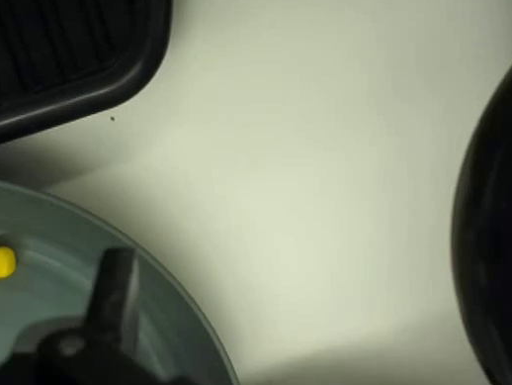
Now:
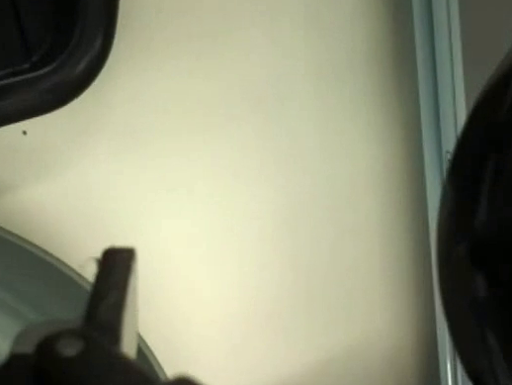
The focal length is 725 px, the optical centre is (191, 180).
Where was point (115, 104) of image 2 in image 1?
[191, 91]
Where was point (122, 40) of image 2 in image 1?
[196, 33]
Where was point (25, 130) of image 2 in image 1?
[112, 116]
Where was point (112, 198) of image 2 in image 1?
[190, 173]
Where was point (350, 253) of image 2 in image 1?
[437, 230]
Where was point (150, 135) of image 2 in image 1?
[225, 117]
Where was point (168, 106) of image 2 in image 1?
[241, 90]
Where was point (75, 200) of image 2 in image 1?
[158, 175]
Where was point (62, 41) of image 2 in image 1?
[130, 43]
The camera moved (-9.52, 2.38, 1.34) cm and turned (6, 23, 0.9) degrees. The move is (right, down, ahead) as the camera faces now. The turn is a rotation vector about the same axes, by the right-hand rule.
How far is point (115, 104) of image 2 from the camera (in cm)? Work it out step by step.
Match in image 1: (191, 91)
Lens distortion: small
Corrected for the turn = (191, 91) rotated by (-6, -23, -0.9) degrees = (-117, 167)
Parallax in x = -117 - 115 = -232 px
Pixels from centre = -117 - 191 = -308 px
Depth = (focal length * move right - pixels from centre * move ahead) / parallax = (725 * (-9.52) - (-308) * 1.34) / (-232) = (-6902 - (-412.72)) / (-232) = -6489.28 / (-232) = 28.0 cm
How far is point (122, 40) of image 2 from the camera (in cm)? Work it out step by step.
Match in image 1: (196, 33)
Lens distortion: small
Corrected for the turn = (196, 33) rotated by (-6, -23, -0.9) degrees = (-111, 105)
Parallax in x = -111 - 122 = -233 px
Pixels from centre = -111 - 191 = -302 px
Depth = (focal length * move right - pixels from centre * move ahead) / parallax = (725 * (-9.52) - (-302) * 1.34) / (-233) = (-6902 - (-404.68)) / (-233) = -6497.32 / (-233) = 27.9 cm
